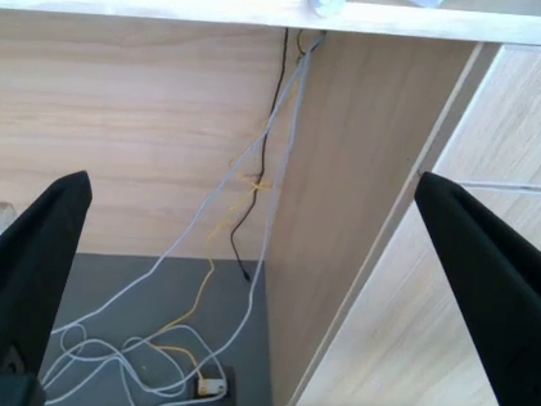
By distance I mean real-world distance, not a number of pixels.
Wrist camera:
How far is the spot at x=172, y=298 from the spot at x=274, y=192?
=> About 40.2 cm, straight-line.
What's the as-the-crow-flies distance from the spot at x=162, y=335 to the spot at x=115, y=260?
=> Approximately 27.1 cm.
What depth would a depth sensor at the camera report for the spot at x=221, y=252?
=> It's 123.4 cm away.
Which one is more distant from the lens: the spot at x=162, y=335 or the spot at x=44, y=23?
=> I think the spot at x=162, y=335.
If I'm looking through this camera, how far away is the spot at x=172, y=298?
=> It's roughly 116.1 cm from the lens.
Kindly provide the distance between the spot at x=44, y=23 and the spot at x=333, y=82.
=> Estimated: 53.1 cm.
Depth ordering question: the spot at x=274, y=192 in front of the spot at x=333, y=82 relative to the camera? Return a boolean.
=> False
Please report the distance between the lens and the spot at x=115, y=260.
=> About 121.3 cm from the camera.
